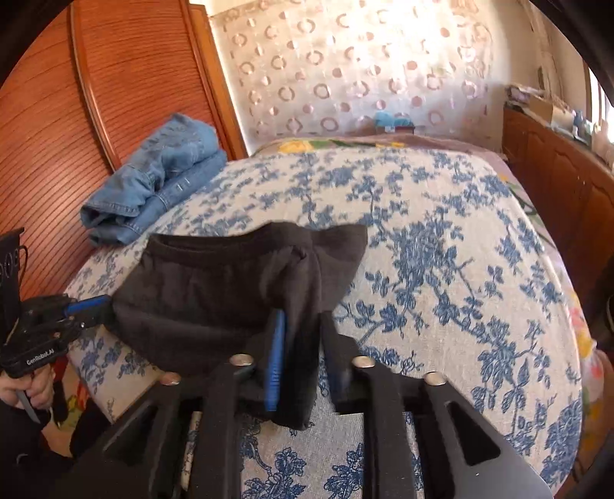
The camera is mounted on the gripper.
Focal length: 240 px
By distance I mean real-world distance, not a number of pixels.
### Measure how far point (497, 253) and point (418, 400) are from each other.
~17.2 centimetres.

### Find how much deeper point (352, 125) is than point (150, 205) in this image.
~146.6 centimetres.

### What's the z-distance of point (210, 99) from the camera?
~106.2 centimetres.

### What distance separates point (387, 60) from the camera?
~129.3 centimetres.

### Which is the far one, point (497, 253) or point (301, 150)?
Point (301, 150).

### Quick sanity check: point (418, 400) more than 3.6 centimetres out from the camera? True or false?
True.

